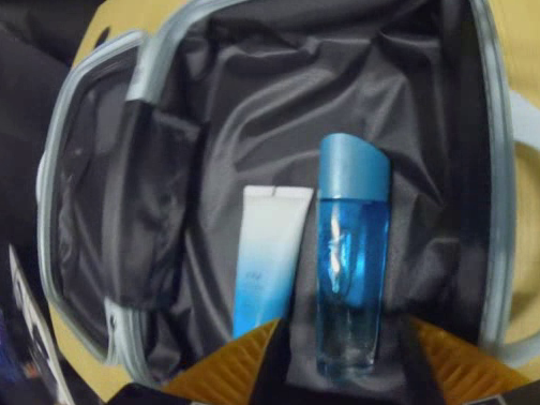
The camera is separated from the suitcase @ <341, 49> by 8.5 inches.
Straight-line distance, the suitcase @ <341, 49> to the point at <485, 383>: 9.0 inches.
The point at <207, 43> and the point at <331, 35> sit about 4.1 inches from each other.
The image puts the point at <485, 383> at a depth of 3.0 inches.
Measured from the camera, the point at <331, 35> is 8.5 inches away.
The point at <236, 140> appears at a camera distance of 9.9 inches.
